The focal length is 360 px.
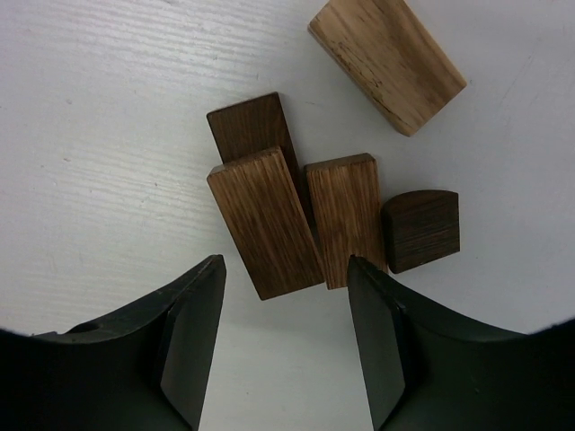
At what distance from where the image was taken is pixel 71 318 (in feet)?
0.620

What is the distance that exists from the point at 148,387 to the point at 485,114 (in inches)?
6.36

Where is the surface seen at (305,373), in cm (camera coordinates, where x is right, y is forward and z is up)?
(1.2, 20.6, -9.4)

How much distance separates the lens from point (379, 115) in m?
0.152

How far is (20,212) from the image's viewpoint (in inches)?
6.54

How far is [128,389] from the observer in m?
0.063

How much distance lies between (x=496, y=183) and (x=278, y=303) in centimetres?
12.2

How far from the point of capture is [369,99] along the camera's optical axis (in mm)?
149

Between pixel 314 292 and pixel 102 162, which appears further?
pixel 314 292

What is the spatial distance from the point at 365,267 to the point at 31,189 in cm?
15.3

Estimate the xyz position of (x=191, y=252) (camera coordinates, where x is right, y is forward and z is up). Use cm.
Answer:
(-4.6, 17.5, -1.9)

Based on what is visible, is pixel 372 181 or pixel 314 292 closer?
pixel 372 181

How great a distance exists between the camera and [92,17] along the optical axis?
0.137m

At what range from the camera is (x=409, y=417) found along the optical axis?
0.075 m

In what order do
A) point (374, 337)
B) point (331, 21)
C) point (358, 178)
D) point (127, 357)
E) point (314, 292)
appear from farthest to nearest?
point (314, 292), point (358, 178), point (331, 21), point (374, 337), point (127, 357)

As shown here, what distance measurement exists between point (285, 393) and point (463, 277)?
12.3 cm

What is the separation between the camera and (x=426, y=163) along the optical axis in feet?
0.527

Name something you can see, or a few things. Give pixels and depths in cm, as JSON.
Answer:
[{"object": "dark block", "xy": [247, 127], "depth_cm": 14.1}, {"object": "shorter brown block", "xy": [341, 215], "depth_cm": 15.4}, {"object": "long brown block", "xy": [266, 225], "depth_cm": 14.0}, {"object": "tan block", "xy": [387, 65], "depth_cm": 13.2}]
